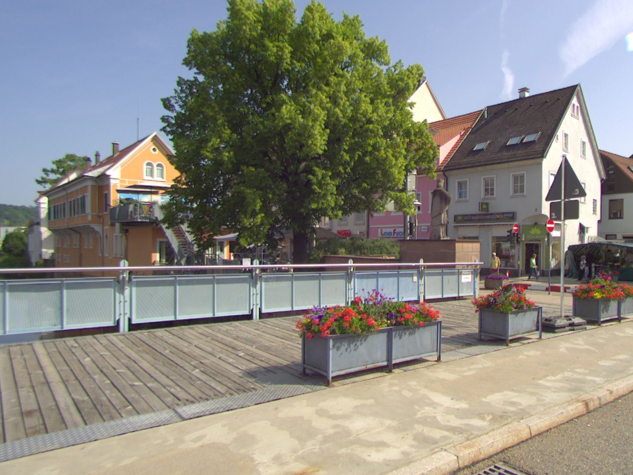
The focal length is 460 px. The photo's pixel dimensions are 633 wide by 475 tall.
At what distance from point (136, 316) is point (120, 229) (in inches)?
1355

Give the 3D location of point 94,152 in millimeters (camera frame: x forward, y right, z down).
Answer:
(59373, -26880, -9958)

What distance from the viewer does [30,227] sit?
8298cm

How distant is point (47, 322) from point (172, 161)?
1361 centimetres

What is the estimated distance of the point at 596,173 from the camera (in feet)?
114

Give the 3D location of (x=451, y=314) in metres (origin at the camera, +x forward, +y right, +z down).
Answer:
(9.34, 2.83, 1.54)

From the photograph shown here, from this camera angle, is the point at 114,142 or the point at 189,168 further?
the point at 114,142

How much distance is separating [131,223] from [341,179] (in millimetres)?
24287

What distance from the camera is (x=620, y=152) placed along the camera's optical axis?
141 feet

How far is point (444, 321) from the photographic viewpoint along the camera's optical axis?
27.6 feet

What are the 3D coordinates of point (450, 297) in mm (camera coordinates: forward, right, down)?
(12828, 3855, 1654)

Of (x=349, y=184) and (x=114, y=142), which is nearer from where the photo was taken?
(x=349, y=184)

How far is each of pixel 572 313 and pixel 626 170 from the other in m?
35.6

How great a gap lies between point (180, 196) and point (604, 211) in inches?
1414

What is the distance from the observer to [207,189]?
2279cm

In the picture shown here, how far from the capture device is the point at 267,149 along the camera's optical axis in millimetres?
23097

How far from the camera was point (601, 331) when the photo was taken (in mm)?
7405

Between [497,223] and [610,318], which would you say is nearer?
[610,318]

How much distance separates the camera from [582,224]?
32.8 metres

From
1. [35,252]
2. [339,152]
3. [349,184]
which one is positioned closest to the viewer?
[339,152]

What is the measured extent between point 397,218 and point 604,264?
16158mm

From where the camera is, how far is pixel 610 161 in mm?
38365

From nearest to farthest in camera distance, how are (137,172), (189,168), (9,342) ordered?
(9,342) → (189,168) → (137,172)
